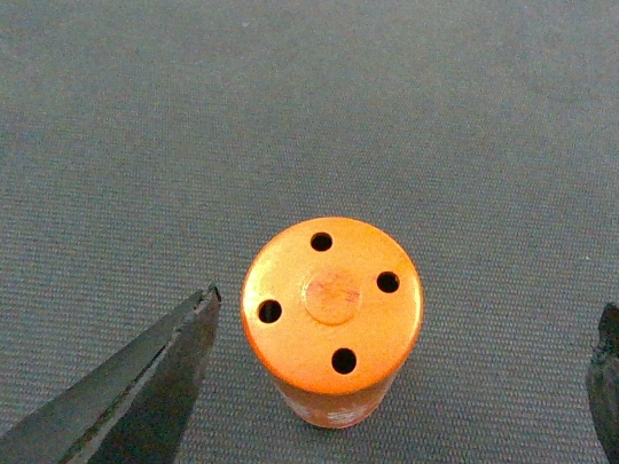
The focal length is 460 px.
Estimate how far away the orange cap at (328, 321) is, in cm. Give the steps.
Real size ≈ 4.3 cm
Edge pixels: (262, 364), (413, 266)
Size in pixels = √((413 - 262)² + (364 - 266)²) = 180 px
Distance from the camera = focal length × real size / size in pixels = 460 × 4.3 / 180 = 11.0 cm
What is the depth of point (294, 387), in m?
0.100
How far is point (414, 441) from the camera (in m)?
0.167
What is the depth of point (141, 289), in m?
0.196
